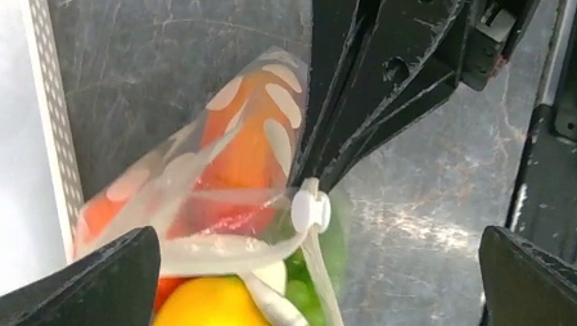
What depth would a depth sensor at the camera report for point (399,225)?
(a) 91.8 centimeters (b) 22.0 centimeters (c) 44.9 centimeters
c
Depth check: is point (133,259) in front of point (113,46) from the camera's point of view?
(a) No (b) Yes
b
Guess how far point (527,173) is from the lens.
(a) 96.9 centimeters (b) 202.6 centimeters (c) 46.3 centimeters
c
